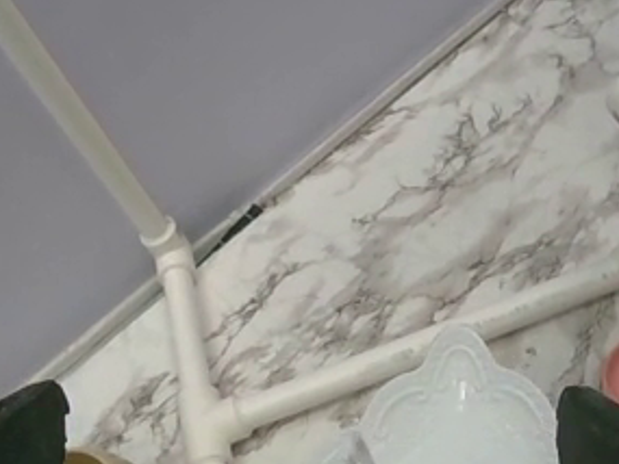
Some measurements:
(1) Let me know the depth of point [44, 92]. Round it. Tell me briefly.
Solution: 62 cm or so.
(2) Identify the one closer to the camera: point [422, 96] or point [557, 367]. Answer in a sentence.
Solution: That would be point [557, 367].
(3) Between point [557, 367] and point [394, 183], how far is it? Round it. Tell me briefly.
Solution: About 24 cm apart.
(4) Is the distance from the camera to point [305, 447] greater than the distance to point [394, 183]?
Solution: No.
